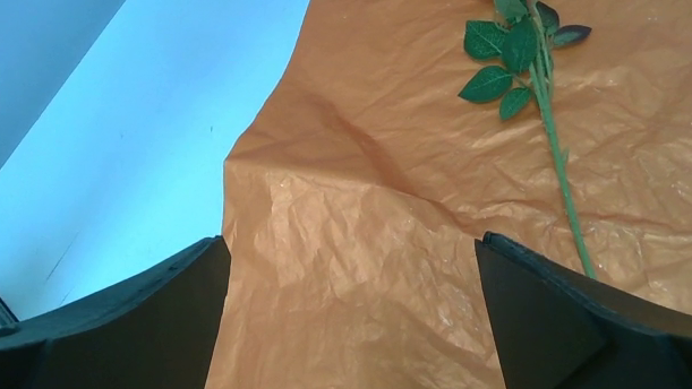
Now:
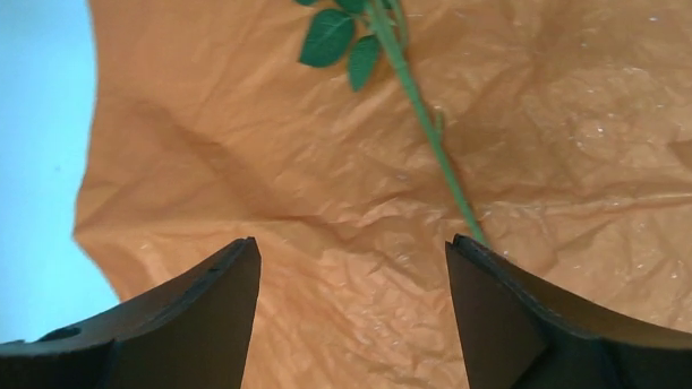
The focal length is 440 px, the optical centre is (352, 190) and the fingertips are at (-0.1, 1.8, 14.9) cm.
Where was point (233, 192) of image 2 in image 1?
[374, 166]
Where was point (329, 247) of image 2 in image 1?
[447, 224]
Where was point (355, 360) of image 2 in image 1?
[429, 339]
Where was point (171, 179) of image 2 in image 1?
[324, 145]
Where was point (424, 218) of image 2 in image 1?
[534, 222]
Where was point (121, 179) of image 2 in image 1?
[280, 136]
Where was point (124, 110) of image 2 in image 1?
[298, 96]
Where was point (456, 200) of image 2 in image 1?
[568, 211]
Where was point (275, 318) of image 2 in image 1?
[364, 284]
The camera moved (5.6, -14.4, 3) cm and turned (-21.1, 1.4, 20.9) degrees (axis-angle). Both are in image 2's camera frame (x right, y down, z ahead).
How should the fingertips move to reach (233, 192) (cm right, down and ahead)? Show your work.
Same point in image 1: (374, 166)
Lens distortion: small
Without the rotation = (374, 166) rotated by (21.1, -1.4, -20.9) degrees = (323, -9)
Parallax in y = -9 - 192 = -201 px
Pixels from centre = -9 - 190 = -199 px
Depth = (focal length * move down - pixels from centre * move ahead) / parallax = (440 * (-14.4) - (-199) * 3) / (-201) = (-6336 - (-597)) / (-201) = -5739 / (-201) = 28.6 cm
Right of the camera = (x - centre x) * depth / focal length = (233 - 352) * 28.6 / 440 = -7.7 cm
Down from the camera = (y - centre y) * depth / focal length = (192 - 190) * 28.6 / 440 = 0.1 cm
From the fingertips = (right, down, depth) - fingertips = (-7.7, 0.1, 28.6) - (-0.1, 1.8, 14.9) = (-7.6, -1.7, 13.7) cm
Would closing now pinch that exact spot? no
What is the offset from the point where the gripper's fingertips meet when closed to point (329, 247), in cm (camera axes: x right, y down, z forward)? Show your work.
Same point in image 1: (447, 224)
Lens distortion: small
Without the rotation = (447, 224) rotated by (21.1, -1.4, -20.9) degrees = (416, 25)
Parallax in y = 25 - 247 = -222 px
Pixels from centre = 25 - 190 = -165 px
Depth = (focal length * move down - pixels from centre * move ahead) / parallax = (440 * (-14.4) - (-165) * 3) / (-222) = (-6336 - (-495)) / (-222) = -5841 / (-222) = 26.3 cm
Right of the camera = (x - centre x) * depth / focal length = (329 - 352) * 26.3 / 440 = -1.4 cm
Down from the camera = (y - centre y) * depth / focal length = (247 - 190) * 26.3 / 440 = 3.4 cm
From the fingertips = (right, down, depth) - fingertips = (-1.4, 3.4, 26.3) - (-0.1, 1.8, 14.9) = (-1.3, 1.6, 11.4) cm
Would closing now pinch that exact spot? no
